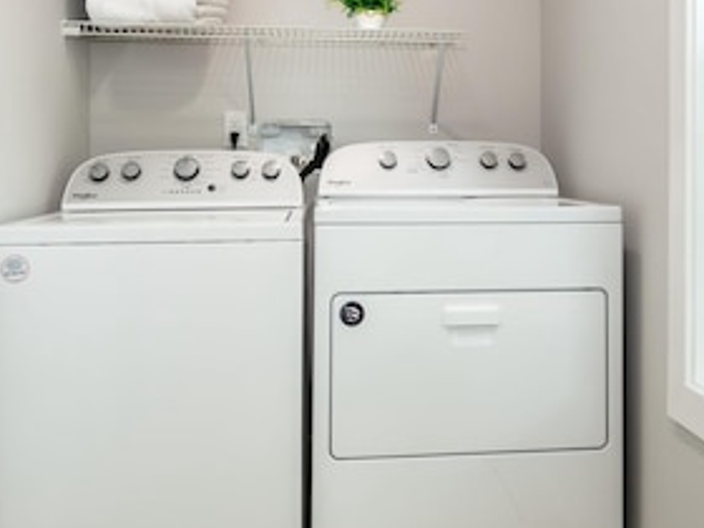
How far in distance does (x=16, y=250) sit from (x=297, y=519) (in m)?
0.83

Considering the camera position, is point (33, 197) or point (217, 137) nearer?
point (33, 197)

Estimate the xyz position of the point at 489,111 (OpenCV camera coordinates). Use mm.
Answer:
(450, -500, 2545)

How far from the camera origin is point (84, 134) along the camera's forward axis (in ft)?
8.13

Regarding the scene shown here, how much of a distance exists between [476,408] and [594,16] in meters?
1.06

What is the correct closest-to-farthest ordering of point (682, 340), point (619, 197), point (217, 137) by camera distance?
1. point (682, 340)
2. point (619, 197)
3. point (217, 137)

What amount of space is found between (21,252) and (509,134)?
1.51 m

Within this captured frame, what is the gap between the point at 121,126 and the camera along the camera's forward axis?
2.52 metres

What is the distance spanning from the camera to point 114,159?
2.20 meters

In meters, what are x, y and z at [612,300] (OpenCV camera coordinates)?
(0.60, 0.08, 1.81)

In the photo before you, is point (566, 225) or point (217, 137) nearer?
point (566, 225)

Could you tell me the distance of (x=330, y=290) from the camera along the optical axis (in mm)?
1797

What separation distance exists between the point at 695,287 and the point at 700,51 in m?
0.46

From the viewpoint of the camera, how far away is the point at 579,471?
6.07 feet

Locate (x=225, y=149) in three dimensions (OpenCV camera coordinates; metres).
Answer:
(-0.39, -0.36, 2.49)

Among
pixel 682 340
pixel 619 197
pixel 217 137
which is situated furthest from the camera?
pixel 217 137

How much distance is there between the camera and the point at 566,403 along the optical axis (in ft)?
6.00

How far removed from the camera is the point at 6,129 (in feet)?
6.10

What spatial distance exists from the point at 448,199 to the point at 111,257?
0.91 metres

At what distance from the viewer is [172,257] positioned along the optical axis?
1.74 meters

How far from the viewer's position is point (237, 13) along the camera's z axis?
2.49 meters

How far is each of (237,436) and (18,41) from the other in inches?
41.4

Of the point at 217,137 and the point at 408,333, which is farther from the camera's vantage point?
the point at 217,137
